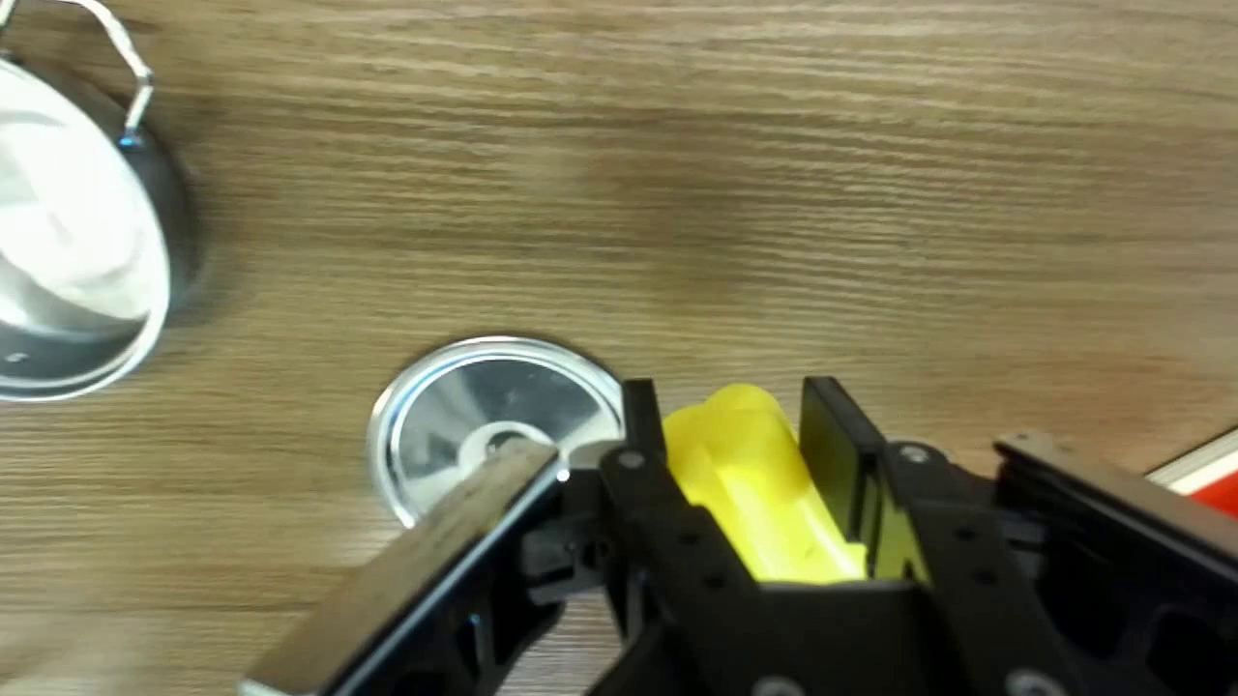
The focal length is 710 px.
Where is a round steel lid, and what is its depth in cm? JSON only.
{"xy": [500, 388], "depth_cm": 24.8}
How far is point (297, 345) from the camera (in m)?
0.243
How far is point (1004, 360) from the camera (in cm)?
25.0
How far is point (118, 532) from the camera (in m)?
0.276
